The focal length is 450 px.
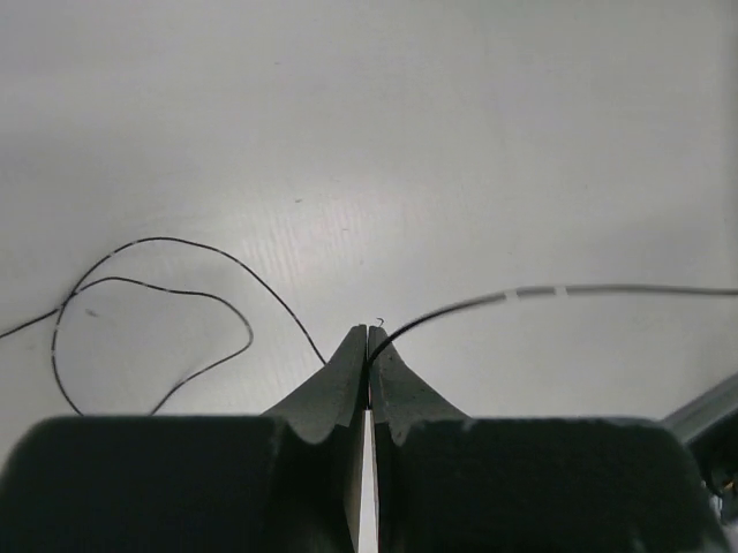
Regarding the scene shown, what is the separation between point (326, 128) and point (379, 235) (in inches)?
3.08

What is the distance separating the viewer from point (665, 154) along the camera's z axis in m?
0.425

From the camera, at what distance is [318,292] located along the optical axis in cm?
29.9

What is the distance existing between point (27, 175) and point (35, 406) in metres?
0.122

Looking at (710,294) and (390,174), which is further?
(710,294)

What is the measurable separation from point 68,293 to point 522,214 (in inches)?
12.39

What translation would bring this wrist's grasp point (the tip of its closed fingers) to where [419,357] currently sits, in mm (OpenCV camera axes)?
(37, 38, 187)

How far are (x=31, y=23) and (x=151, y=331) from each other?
6.56 inches

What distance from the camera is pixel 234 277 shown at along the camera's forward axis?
276mm

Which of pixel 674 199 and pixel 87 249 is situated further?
pixel 674 199

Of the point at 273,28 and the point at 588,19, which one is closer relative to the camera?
the point at 273,28

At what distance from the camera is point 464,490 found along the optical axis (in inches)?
1.20

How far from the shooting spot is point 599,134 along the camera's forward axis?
387mm

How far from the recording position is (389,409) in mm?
81

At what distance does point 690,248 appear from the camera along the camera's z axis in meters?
0.456

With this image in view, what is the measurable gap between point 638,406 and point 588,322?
122 mm

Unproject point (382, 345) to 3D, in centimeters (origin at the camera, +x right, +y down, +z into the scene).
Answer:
(0.3, 1.7, 12.2)

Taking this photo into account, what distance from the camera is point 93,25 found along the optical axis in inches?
9.19

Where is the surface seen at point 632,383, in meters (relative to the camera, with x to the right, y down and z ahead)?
(0.256, 0.098, 0.441)

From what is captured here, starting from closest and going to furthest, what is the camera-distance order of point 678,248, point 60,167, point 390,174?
1. point 60,167
2. point 390,174
3. point 678,248

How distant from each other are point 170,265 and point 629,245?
38.9 cm

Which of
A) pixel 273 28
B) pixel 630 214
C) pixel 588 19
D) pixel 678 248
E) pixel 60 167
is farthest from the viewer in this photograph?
pixel 678 248

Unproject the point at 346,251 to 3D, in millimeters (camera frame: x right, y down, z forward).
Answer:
(-17, -21, 304)

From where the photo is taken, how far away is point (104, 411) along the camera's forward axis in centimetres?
25.5

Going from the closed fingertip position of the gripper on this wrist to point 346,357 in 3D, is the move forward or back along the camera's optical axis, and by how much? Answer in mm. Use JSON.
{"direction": "back", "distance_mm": 38}

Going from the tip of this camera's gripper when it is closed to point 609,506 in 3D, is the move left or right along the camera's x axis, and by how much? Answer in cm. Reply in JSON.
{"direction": "right", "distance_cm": 1.7}

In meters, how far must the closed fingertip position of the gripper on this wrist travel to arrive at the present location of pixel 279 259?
0.151
